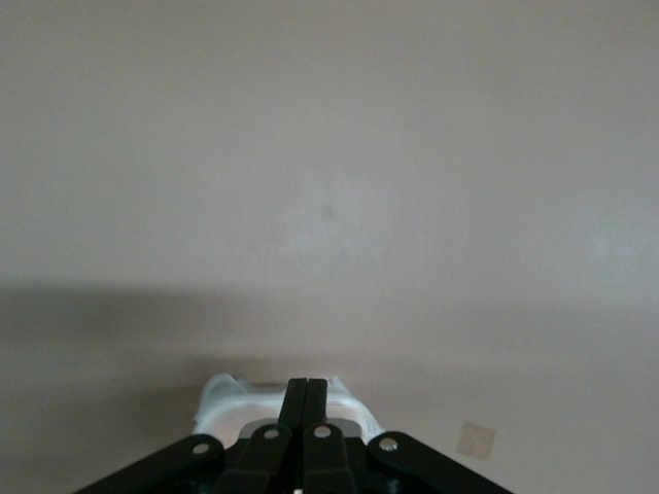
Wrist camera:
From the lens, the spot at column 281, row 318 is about 25.6 cm away.
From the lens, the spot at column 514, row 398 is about 30.3 cm away.
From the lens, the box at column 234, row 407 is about 21.8 cm away.
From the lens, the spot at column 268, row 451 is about 10.8 cm away.
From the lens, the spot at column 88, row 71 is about 22.8 cm away.
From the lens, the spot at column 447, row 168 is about 28.9 cm away.
